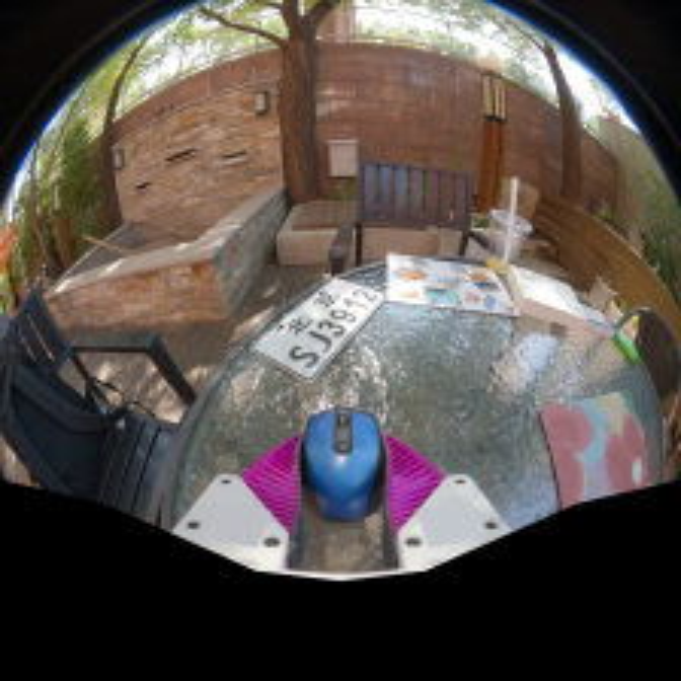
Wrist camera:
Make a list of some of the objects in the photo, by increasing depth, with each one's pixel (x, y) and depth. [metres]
1. white license plate: [320, 326]; 0.312 m
2. sticker sheet: [408, 278]; 0.398 m
3. clear plastic cup: [497, 259]; 0.424 m
4. dark wooden bench: [414, 196]; 0.899 m
5. white box: [342, 153]; 2.356 m

